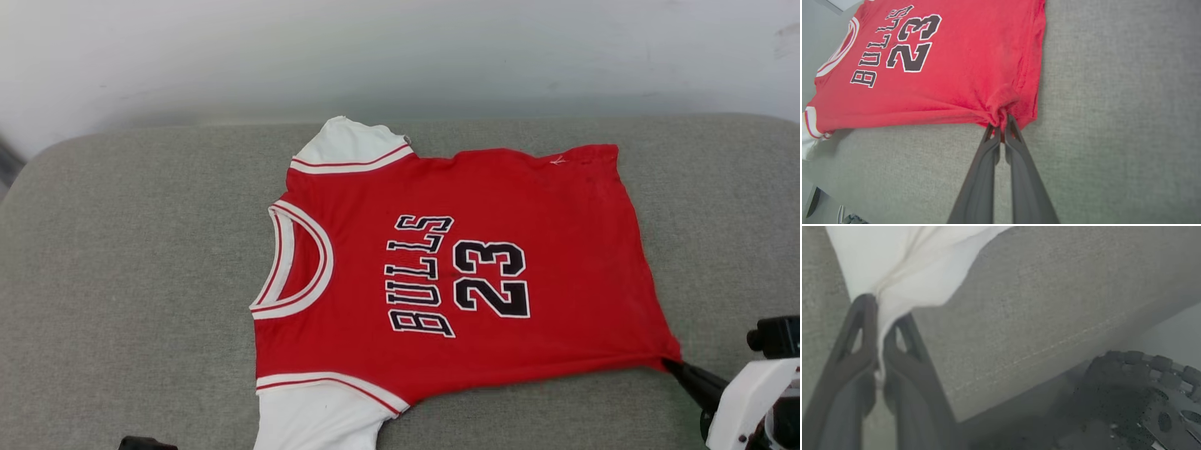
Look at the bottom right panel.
The camera depth at the point at 1072,253 is 23.2 centimetres.
Between the point at 1187,282 and the point at 842,419, the more distant from the lens is the point at 1187,282.
The range from the camera to the point at 1133,305 is 27.5 centimetres.
Checking the point at 1053,310 against the point at 1181,396, the one with less depth is the point at 1053,310.
The point at 822,304 sits 15.0 centimetres from the camera.
The real-world distance between the point at 1133,305 and the point at 1072,253 is approximately 6.8 centimetres.
A straight line from the point at 1181,396 to the point at 1053,310 would be 46.0 centimetres long.
